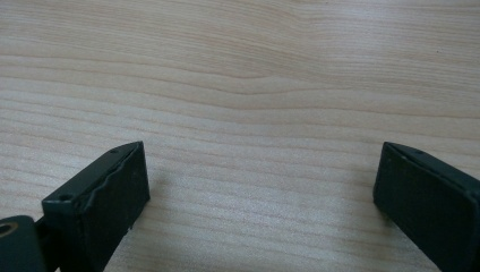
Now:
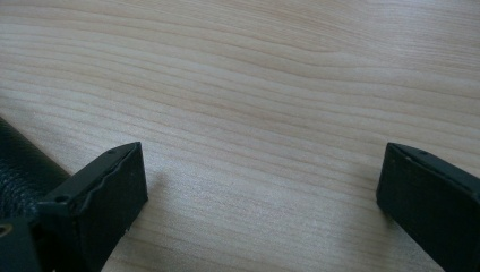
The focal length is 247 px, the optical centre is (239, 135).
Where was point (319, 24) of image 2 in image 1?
[250, 46]
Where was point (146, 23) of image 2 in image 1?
[63, 62]
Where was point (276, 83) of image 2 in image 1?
[204, 119]
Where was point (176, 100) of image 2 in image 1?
[93, 151]
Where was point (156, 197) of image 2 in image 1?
moved
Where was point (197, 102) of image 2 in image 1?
hidden
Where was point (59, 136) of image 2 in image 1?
out of view
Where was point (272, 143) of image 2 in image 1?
[198, 190]
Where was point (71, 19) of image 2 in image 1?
out of view
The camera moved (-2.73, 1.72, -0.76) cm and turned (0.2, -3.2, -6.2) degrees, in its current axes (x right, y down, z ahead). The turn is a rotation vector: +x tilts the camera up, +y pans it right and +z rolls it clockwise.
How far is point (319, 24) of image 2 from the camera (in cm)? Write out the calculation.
In image 1: (250, 46)
Lens distortion: small
With the camera's turn undone = (250, 46) rotated by (-0.2, 3.2, 6.2) degrees = (273, 49)
Shift in x = 273 - 319 = -46 px
Pixels from centre = 273 - 239 = 34 px
Depth = (focal length * move right - pixels from centre * move ahead) / shift = (247 * (-2.73) - 34 * (-0.76)) / (-46) = (-674.31 - (-25.84)) / (-46) = -648.47 / (-46) = 14.1 cm
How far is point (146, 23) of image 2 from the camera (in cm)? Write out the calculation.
In image 1: (63, 62)
Lens distortion: small
With the camera's turn undone = (63, 62) rotated by (-0.2, 3.2, 6.2) degrees = (92, 48)
Shift in x = 92 - 146 = -54 px
Pixels from centre = 92 - 239 = -147 px
Depth = (focal length * move right - pixels from centre * move ahead) / shift = (247 * (-2.73) - (-147) * (-0.76)) / (-54) = (-674.31 - 111.72) / (-54) = -786.03 / (-54) = 14.6 cm
